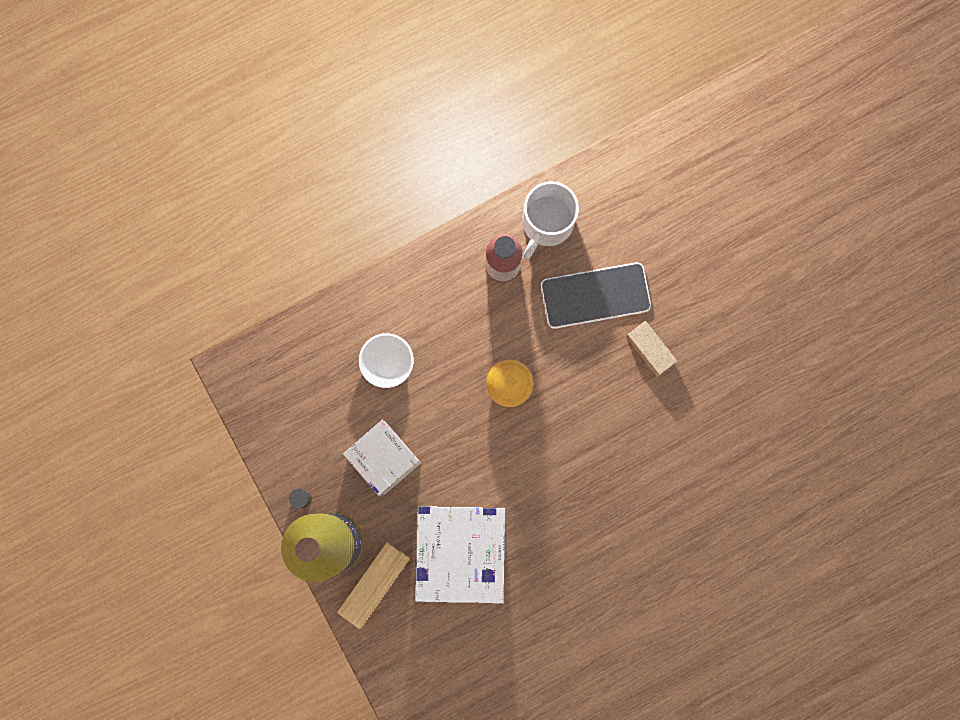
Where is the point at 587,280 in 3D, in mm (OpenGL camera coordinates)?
(162, 119, -1988)

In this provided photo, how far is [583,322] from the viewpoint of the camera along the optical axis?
1981 millimetres

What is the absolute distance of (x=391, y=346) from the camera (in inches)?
77.82

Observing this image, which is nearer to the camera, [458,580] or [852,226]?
[458,580]

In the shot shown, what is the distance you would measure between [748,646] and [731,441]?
300mm

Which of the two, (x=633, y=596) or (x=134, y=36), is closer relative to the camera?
(x=633, y=596)

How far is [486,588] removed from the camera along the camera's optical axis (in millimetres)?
1866

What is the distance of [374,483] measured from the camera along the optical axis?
187.7 centimetres

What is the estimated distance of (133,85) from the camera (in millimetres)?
2648

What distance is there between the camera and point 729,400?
1976mm

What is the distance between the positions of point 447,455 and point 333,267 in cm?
75.8

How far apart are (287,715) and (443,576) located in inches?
31.73

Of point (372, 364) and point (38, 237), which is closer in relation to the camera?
point (372, 364)

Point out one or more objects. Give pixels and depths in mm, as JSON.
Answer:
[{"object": "mug", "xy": [549, 215], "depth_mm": 2003}, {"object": "cylinder", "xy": [300, 498], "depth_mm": 1913}]

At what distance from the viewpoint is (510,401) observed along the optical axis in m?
1.923

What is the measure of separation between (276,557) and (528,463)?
0.776m

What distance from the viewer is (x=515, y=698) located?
1927 millimetres

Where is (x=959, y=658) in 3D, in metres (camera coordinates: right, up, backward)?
(0.702, -0.437, -1.935)
